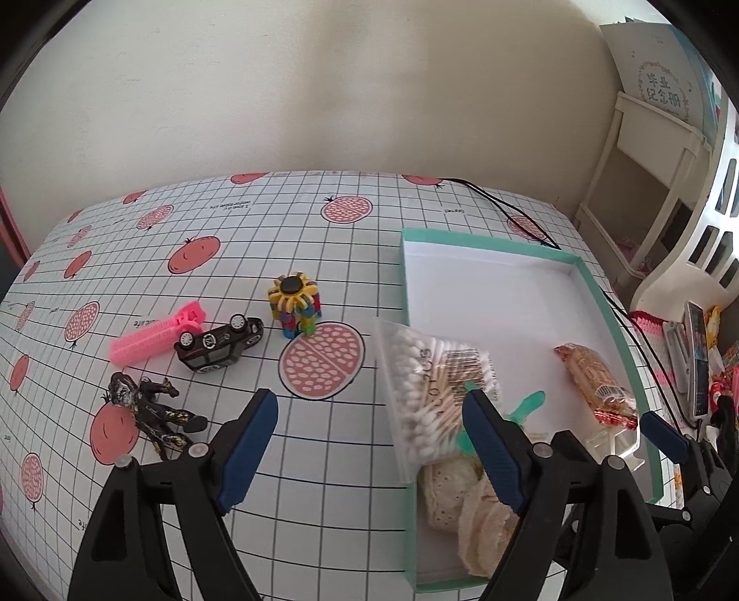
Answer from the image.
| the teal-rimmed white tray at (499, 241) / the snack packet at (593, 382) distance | 18 cm |
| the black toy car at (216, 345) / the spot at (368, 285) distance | 14 cm |
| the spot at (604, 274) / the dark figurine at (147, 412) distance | 54 cm |
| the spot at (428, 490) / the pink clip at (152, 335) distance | 24 cm |
